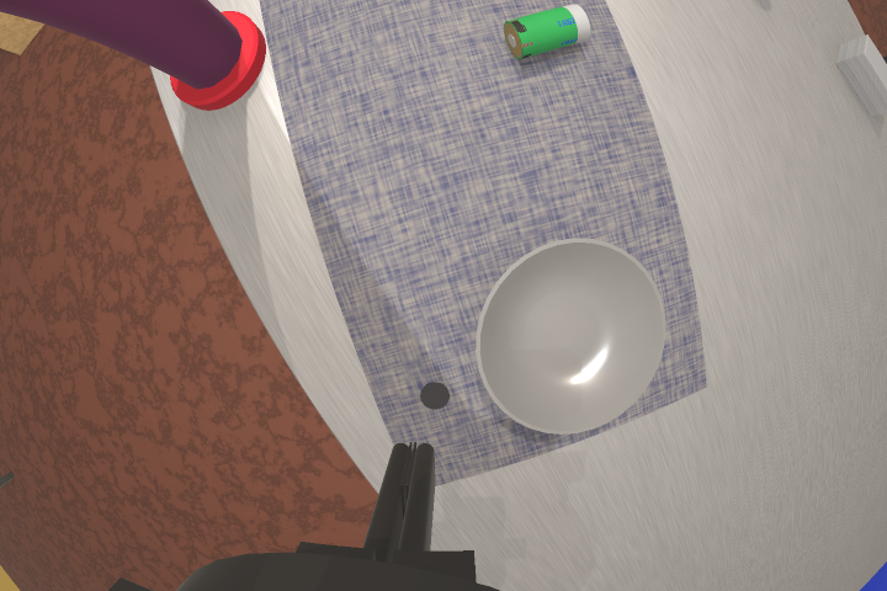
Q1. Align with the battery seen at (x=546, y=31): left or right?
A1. right

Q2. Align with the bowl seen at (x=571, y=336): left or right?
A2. right

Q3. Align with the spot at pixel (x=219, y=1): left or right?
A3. left

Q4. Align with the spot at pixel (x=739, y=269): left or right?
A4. right

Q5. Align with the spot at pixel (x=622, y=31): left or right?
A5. right

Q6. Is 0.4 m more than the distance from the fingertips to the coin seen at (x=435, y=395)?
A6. Yes.

